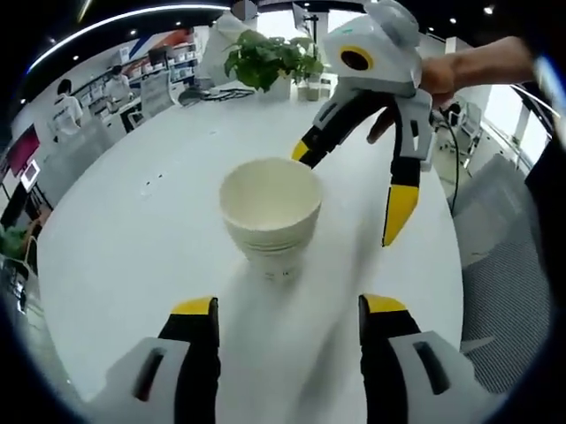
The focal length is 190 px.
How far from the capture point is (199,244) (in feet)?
0.759

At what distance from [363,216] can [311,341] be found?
0.614 ft

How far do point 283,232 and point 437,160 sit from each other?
2.765 m

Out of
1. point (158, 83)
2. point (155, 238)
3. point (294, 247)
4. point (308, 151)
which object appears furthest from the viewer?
point (158, 83)

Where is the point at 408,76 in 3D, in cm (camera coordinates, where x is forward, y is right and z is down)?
(9.0, 9.1, -10.1)

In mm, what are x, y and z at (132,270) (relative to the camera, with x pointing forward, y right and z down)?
(194, -229, 88)

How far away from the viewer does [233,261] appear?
8.52 inches

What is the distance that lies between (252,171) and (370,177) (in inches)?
10.14

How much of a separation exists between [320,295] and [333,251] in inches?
2.38

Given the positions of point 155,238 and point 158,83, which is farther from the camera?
point 158,83

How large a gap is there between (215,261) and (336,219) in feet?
0.570

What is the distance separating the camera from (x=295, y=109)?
0.568 metres

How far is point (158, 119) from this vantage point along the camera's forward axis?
0.643 metres

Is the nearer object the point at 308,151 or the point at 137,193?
the point at 308,151

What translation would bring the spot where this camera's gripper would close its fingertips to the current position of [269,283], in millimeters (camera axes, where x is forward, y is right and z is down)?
(74, -18, 32)

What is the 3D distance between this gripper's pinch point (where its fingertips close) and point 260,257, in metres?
0.025

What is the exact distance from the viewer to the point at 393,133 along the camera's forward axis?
1.571 ft

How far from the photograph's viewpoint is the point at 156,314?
16.1cm

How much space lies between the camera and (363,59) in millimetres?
98

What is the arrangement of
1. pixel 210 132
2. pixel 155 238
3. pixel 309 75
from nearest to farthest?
pixel 155 238
pixel 210 132
pixel 309 75

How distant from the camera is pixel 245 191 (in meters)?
0.147

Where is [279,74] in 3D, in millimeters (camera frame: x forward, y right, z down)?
(569, -32, -516)

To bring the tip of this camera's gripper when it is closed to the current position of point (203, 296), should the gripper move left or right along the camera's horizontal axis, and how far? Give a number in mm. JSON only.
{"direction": "left", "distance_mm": 94}

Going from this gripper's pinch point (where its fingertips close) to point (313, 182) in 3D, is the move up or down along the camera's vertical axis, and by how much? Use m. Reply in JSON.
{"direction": "up", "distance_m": 0.071}

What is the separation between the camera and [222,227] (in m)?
0.250

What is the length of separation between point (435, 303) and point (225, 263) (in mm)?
282

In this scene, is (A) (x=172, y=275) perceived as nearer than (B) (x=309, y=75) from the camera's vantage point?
Yes
